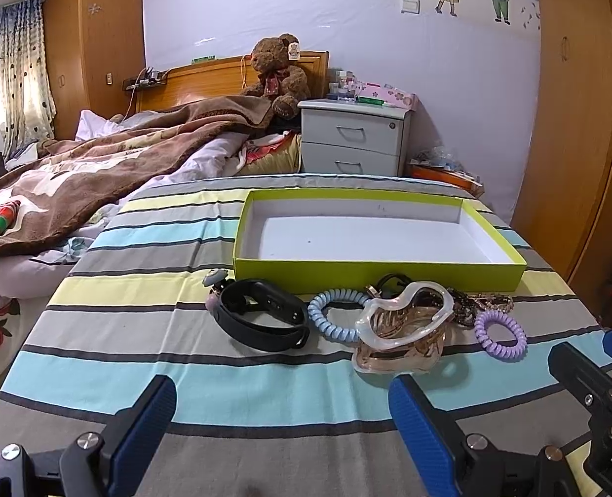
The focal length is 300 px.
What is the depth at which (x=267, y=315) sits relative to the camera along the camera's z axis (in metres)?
0.223

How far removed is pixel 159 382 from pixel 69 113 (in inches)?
102.21

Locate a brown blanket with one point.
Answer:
(38, 193)

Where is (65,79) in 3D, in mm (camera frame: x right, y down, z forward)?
(-1742, -1407, 1493)

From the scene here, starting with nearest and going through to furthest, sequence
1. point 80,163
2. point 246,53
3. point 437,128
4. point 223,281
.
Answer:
point 223,281 < point 80,163 < point 437,128 < point 246,53

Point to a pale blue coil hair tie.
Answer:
(331, 313)

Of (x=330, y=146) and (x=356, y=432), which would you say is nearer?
(x=356, y=432)

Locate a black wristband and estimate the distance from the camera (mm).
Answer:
(261, 313), 225 mm

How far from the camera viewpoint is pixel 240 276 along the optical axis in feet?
0.755

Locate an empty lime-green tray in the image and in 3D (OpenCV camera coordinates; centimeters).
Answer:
[378, 267], at (5.7, 1.4, 23.2)

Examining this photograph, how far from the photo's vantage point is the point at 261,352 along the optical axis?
0.629 ft

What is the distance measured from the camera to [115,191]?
1.973ft

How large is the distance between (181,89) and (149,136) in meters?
0.876

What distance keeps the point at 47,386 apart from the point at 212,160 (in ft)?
2.404

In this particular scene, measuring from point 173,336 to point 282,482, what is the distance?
129mm

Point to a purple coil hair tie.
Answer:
[500,333]

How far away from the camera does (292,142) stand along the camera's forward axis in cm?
118.6

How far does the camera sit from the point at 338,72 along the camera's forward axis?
137.0cm

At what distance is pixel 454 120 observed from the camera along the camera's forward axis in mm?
1280

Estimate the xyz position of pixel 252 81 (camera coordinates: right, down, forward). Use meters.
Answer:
(-0.279, -0.967, 1.533)

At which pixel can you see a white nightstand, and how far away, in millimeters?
[354, 135], 1079 millimeters

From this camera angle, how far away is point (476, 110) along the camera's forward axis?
3.962ft

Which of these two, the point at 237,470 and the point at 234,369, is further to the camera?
the point at 234,369
